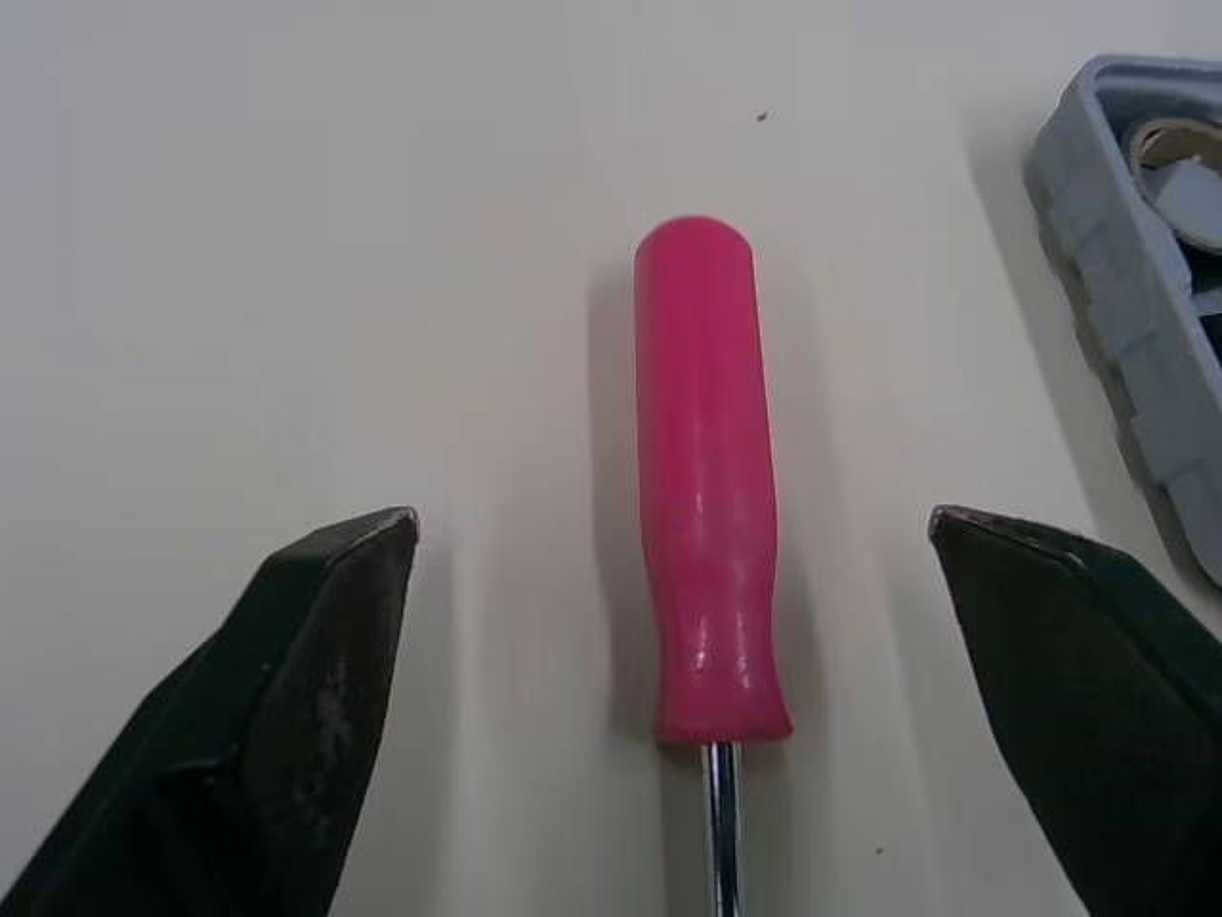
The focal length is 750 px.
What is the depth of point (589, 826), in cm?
10.7
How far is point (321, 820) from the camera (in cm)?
6.7
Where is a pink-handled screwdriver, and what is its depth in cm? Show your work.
Location: (701, 402)
Edge pixels: (648, 571), (773, 562)
Apparent size = sqrt((773 - 648)^2 + (571 - 562)^2) = 125 px
Actual size ≈ 1.8 cm
Distance = focal length * actual size / apparent size = 750 * 1.8 / 125 = 10.8 cm
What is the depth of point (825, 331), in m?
0.146
